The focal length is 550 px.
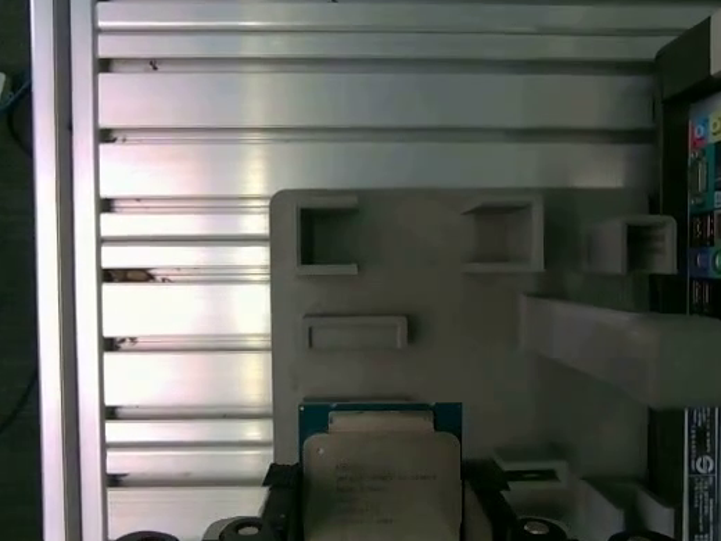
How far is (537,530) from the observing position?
0.367 ft

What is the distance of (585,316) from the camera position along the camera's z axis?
0.758 ft

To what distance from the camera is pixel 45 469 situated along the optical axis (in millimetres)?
308

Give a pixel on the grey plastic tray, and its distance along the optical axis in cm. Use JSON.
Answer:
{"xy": [461, 339], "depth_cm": 31.3}

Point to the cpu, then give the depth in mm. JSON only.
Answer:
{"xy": [380, 505], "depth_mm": 141}

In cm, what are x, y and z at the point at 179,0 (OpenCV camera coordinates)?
(-10.3, -15.3, 30.8)

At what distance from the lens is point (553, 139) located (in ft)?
1.051

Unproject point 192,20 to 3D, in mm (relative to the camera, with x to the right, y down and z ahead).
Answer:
(-96, -142, 308)

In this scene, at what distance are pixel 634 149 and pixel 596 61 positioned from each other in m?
0.055

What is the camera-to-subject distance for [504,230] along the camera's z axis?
1.022 ft

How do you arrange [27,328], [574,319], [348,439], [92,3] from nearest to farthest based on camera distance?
[348,439], [574,319], [92,3], [27,328]

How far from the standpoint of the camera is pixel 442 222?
311mm

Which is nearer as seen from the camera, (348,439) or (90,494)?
(348,439)

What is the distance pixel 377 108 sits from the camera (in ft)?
1.030

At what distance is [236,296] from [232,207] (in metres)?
0.051

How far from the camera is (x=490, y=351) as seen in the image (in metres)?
0.314

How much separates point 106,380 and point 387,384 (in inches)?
6.36

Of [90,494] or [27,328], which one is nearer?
[90,494]

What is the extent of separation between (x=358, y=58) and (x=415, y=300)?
0.141 metres
